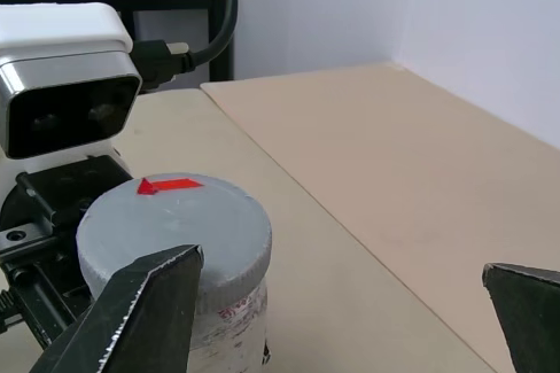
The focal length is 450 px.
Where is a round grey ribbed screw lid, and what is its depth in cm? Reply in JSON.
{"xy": [127, 225], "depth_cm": 12.1}
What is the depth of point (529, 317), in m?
0.084
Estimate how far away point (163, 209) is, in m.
0.134
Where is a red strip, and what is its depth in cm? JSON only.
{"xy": [148, 188], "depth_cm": 14.5}
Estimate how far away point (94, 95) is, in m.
0.141
